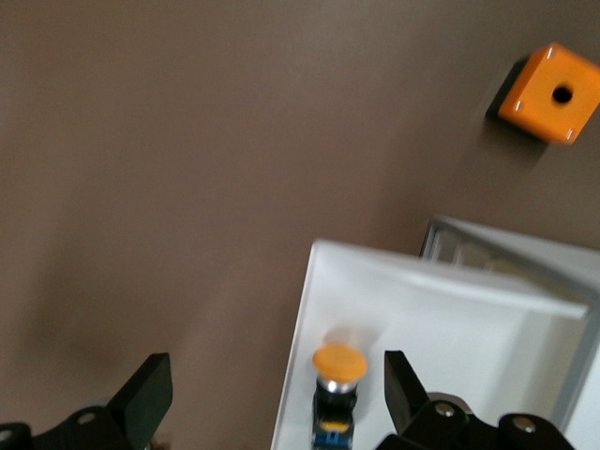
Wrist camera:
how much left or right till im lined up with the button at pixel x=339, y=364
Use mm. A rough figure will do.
39 mm to the right
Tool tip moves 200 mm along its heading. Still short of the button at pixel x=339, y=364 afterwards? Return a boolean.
False
